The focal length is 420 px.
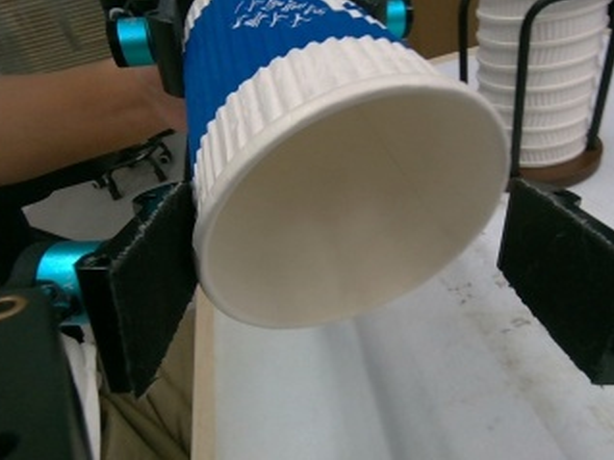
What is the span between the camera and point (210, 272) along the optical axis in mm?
92

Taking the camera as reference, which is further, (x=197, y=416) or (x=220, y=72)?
(x=197, y=416)

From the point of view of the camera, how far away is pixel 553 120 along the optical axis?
0.911 ft

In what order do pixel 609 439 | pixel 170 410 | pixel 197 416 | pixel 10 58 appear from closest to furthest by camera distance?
pixel 609 439, pixel 197 416, pixel 170 410, pixel 10 58

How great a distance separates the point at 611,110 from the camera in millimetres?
362

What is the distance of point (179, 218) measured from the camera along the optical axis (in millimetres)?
95

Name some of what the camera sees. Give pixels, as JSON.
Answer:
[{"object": "paper cup", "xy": [333, 179]}]

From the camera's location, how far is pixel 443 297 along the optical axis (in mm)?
237

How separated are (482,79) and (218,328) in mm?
248

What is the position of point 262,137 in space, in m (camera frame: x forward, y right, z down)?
(0.081, -0.008, -0.018)

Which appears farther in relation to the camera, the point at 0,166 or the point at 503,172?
the point at 0,166

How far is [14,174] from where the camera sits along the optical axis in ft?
1.155

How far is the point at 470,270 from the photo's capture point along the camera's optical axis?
24.9 centimetres

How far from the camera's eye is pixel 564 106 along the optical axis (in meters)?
0.271

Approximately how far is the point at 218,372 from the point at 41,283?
0.167 m

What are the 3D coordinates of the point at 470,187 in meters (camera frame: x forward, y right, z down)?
(0.108, 0.043, -0.011)

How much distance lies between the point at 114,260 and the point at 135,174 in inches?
84.51

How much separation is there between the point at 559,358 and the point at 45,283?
0.683 feet
